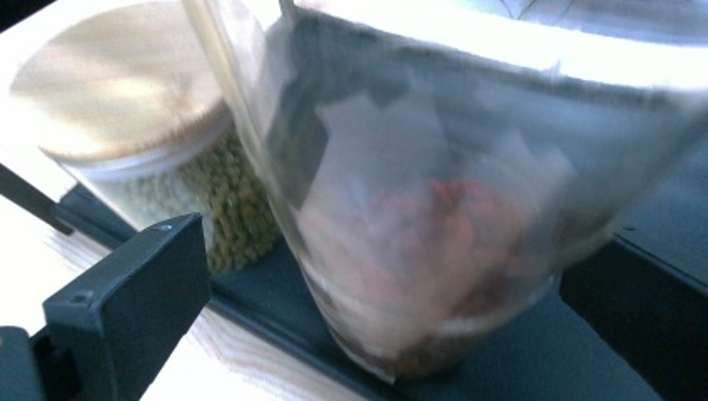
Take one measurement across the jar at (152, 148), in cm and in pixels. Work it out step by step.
Real span ≈ 4.5 cm
Endpoints: (79, 182), (229, 113)
Span in the image = √((229 - 79)² + (182 - 113)²) = 165 px
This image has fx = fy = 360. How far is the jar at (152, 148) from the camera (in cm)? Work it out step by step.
Distance from the camera = focal length · real span / span in the image = 360 · 4.5 / 165 = 9.8 cm
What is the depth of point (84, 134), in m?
0.092
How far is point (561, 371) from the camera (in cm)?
13.4
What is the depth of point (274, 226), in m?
0.158
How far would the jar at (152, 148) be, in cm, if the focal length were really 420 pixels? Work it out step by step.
Distance from the camera = focal length · real span / span in the image = 420 · 4.5 / 165 = 11.5 cm
